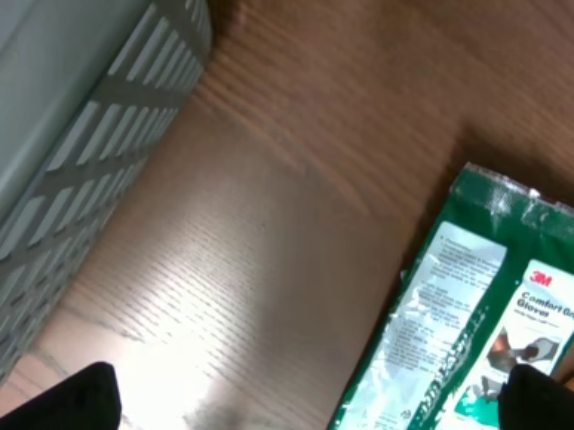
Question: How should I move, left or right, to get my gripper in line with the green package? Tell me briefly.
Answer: Right, I think.

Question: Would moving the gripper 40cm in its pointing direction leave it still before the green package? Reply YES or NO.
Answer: NO.

